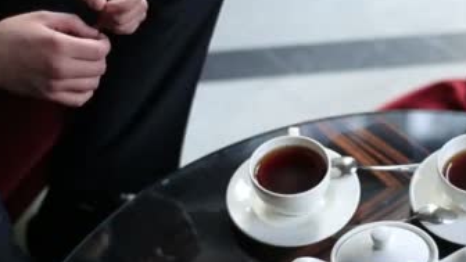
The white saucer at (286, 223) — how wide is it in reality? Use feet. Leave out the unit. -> 0.5
